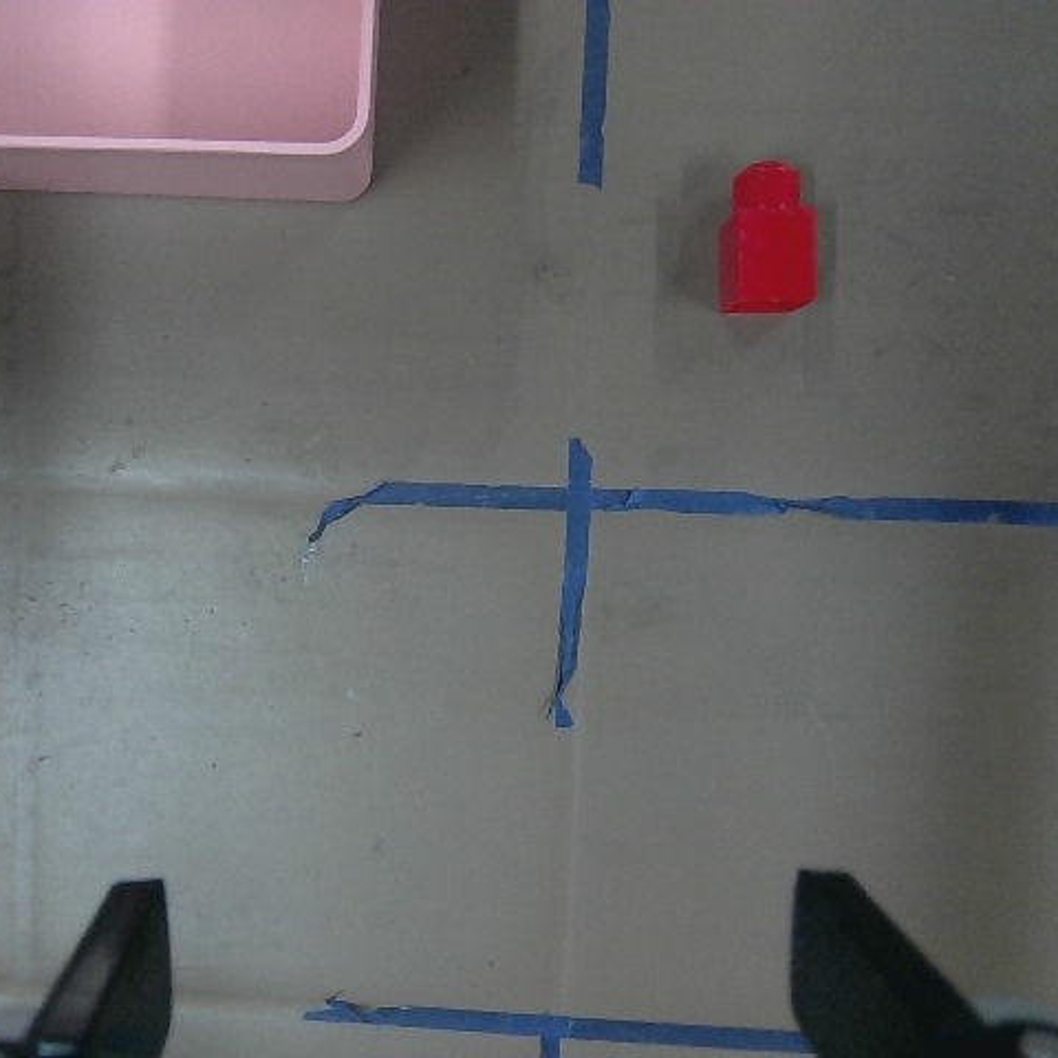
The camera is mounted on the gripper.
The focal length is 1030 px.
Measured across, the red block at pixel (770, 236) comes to 36 millimetres.
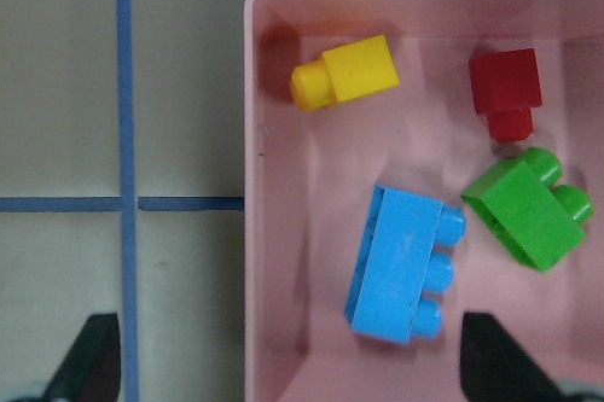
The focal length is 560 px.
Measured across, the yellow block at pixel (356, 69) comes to 33 millimetres.
